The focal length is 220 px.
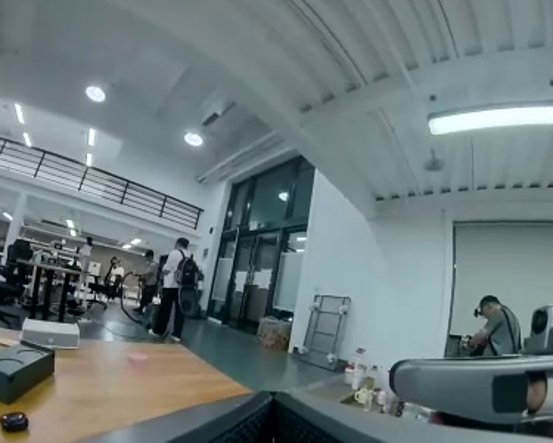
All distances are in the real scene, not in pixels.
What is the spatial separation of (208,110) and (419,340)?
20.790 ft

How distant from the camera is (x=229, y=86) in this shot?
5.798 feet

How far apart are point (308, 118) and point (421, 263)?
2.366 metres

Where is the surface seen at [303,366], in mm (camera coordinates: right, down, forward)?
(420, 2127, 2818)

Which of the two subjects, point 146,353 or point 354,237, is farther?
point 354,237

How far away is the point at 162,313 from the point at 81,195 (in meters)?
4.721

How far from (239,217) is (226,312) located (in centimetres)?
287.8

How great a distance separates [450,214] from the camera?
109.47 inches

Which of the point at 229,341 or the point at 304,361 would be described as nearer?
the point at 304,361

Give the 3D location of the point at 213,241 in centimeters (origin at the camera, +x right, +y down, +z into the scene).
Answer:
(-199.7, 58.1, 689.7)

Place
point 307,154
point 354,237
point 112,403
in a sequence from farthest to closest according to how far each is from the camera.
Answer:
1. point 354,237
2. point 307,154
3. point 112,403

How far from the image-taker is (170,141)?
6924mm

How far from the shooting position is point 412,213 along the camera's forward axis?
10.391 ft

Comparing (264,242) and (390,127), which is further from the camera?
(264,242)

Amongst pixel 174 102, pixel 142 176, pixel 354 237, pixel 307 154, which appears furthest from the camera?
pixel 142 176

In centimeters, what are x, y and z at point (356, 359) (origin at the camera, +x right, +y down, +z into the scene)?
(115.0, 186.1, 260.3)

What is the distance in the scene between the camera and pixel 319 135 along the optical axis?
2.361m

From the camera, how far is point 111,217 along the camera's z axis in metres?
5.664

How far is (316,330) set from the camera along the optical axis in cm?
330.7

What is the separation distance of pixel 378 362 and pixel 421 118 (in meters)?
2.968

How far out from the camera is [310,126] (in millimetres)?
2187

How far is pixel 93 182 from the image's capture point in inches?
214.24

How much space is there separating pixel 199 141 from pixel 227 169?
1263 mm
